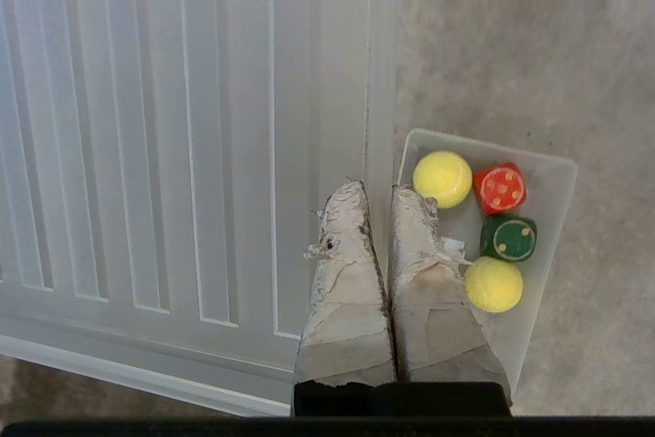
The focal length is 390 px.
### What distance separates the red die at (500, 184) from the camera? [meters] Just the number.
0.433

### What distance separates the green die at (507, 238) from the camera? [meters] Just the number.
0.435

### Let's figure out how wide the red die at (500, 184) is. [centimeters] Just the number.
5.2

